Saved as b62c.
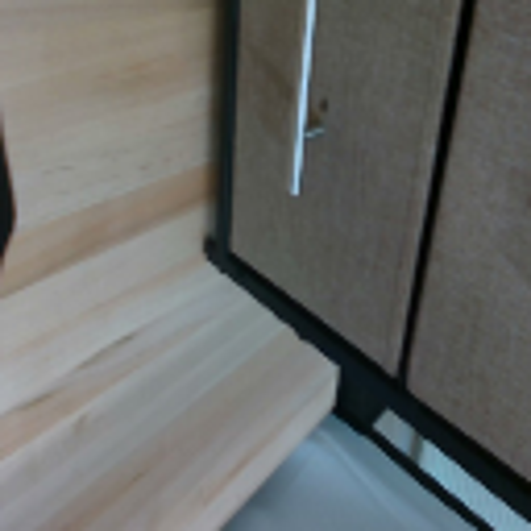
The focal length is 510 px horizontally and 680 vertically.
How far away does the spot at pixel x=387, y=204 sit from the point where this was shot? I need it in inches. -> 17
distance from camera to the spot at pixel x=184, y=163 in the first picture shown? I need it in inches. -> 20
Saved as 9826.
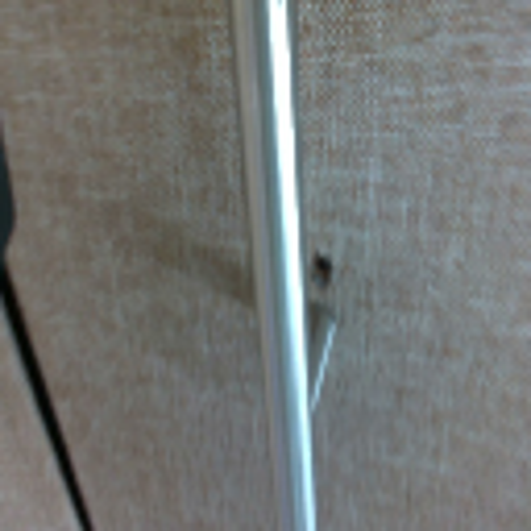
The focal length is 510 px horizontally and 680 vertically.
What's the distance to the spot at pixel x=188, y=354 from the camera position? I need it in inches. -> 7
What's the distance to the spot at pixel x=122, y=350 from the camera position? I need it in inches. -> 7
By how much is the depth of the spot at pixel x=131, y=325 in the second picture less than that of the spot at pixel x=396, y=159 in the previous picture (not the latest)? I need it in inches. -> 10
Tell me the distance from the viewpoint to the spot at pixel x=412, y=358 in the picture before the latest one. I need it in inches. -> 17
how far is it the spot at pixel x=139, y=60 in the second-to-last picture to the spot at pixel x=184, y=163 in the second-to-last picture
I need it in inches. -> 4
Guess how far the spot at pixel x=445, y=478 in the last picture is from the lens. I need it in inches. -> 7
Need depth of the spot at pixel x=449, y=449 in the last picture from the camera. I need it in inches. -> 6
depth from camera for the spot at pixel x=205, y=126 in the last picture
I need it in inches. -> 5
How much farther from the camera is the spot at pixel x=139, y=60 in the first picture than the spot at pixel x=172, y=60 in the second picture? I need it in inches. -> 12
